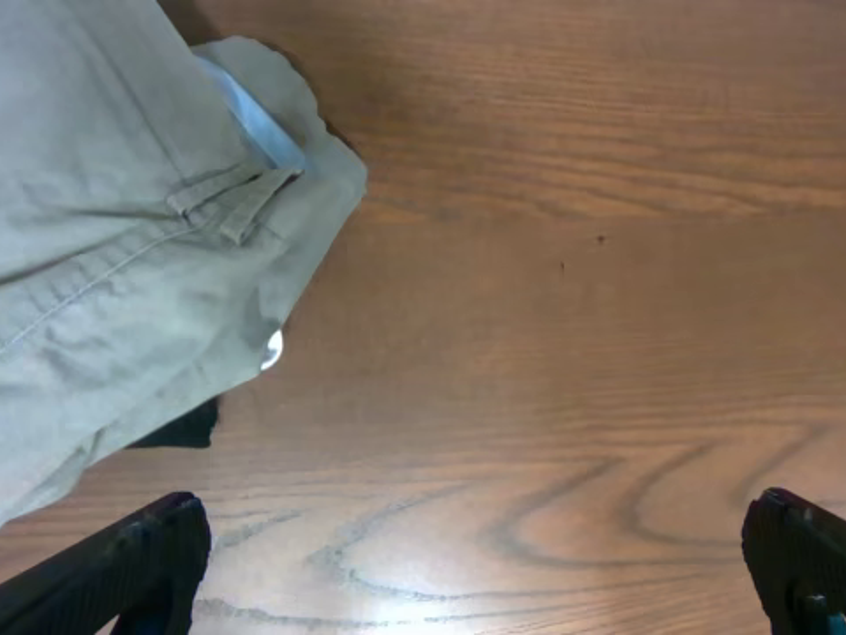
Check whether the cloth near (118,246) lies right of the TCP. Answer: no
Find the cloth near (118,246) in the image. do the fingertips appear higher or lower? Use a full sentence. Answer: The fingertips are lower in the image.
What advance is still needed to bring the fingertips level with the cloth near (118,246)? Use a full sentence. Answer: The remaining forward travel before the fingers are even with the cloth near (118,246) is 15.1 cm.
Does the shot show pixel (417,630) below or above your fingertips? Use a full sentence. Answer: In the shot, pixel (417,630) is below the fingertips.
